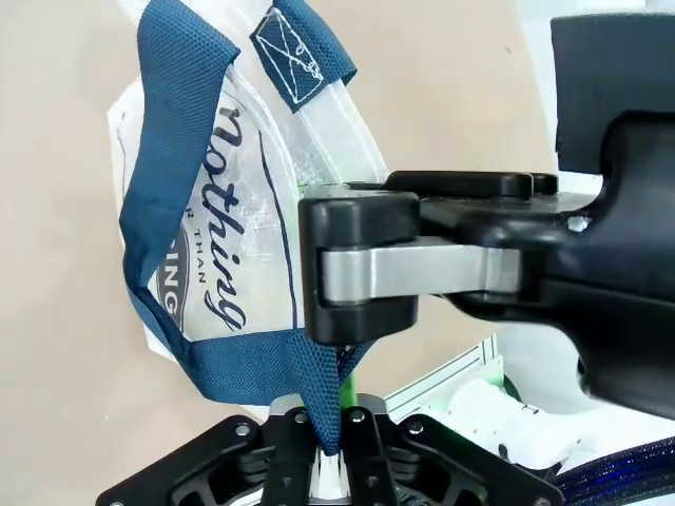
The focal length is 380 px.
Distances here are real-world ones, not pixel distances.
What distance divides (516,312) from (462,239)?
0.017 metres

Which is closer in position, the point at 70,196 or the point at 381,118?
the point at 70,196

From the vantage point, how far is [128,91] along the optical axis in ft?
1.035

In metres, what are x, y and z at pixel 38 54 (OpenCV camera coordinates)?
(-0.291, -0.207, 0.260)

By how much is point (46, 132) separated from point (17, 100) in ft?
0.173

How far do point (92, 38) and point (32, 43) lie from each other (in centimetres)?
6.9

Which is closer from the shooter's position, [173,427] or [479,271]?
[479,271]

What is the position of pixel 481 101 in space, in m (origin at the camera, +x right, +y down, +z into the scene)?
(0.256, -0.268, 0.571)

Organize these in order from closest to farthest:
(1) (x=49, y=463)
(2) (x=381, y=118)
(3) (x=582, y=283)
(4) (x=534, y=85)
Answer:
1. (3) (x=582, y=283)
2. (1) (x=49, y=463)
3. (2) (x=381, y=118)
4. (4) (x=534, y=85)

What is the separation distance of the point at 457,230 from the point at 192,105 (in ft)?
0.271

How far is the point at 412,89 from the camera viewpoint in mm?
492

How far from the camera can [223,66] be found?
3.70 inches

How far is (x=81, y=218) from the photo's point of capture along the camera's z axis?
306 mm

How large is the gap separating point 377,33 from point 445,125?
169mm

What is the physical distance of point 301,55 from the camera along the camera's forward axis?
3.82 inches

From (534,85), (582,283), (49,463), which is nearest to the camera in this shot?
(582,283)

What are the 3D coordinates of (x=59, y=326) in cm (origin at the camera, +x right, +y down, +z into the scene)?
(-25.7, 6.2, 29.9)

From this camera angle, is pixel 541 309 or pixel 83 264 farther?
pixel 83 264

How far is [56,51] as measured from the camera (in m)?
0.270

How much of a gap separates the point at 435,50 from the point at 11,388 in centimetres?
70.2

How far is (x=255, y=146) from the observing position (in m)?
0.106

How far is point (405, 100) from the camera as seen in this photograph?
486 mm

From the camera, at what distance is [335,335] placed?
0.217 ft
